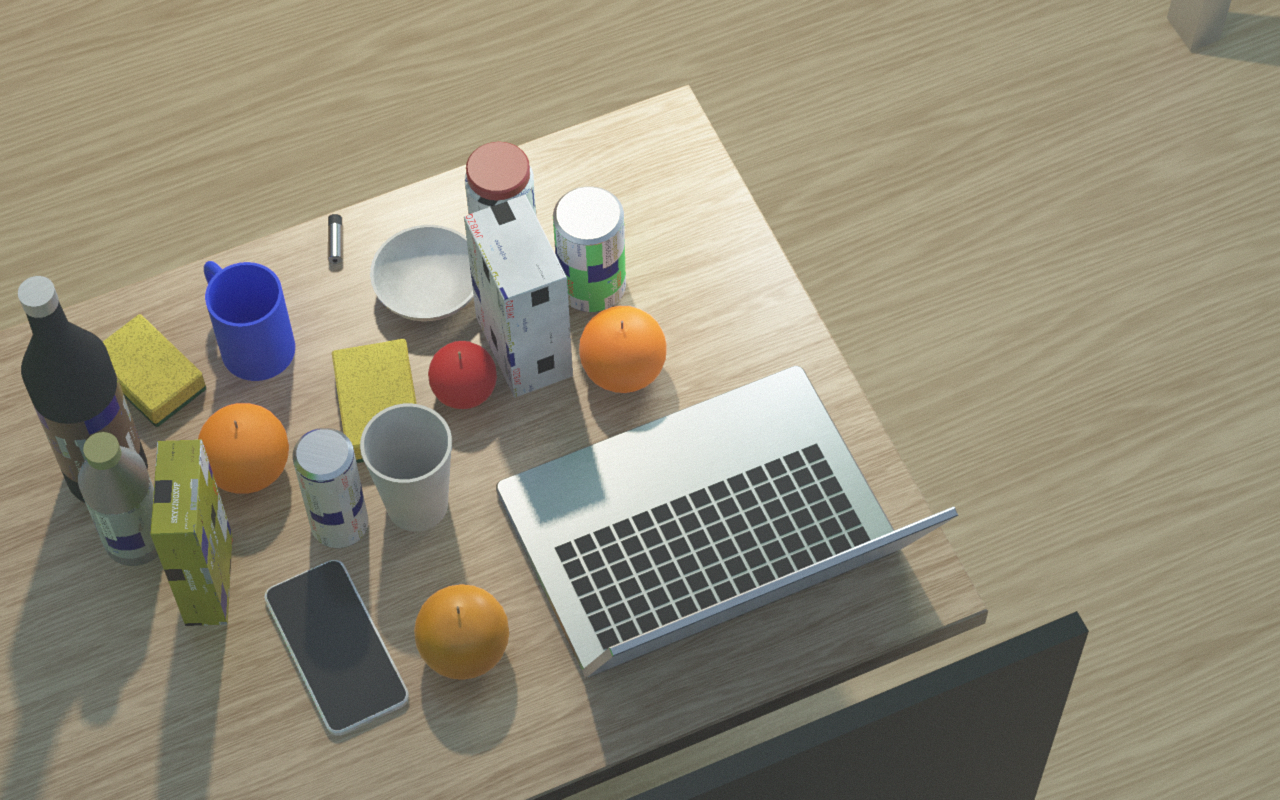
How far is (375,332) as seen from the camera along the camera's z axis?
2.409 metres

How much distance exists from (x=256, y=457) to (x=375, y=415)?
0.400 feet

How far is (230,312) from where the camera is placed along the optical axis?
2386 mm

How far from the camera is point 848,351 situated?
10.427 feet

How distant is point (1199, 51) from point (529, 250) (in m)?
1.485

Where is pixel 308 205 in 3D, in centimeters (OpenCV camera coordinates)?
(-43.4, -25.5, 330.4)

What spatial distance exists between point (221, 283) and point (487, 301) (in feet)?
0.822

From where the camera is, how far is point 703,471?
7.588ft

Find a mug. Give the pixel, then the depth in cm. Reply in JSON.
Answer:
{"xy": [249, 319], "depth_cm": 241.3}

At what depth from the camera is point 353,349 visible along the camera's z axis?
2363 millimetres

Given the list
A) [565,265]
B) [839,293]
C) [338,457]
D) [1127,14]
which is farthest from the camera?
[1127,14]

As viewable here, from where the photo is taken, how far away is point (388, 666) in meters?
2.220

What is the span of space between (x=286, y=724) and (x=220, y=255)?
0.505 metres

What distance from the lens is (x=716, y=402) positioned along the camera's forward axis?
235.1 centimetres

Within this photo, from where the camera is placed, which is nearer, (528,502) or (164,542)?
(164,542)

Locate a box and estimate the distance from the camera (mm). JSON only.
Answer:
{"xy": [192, 532], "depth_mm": 2102}

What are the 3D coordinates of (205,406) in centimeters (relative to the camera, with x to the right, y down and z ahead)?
(-40.8, 0.6, 236.9)

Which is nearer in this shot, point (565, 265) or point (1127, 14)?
point (565, 265)

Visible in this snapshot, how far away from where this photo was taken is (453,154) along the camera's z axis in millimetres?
3344
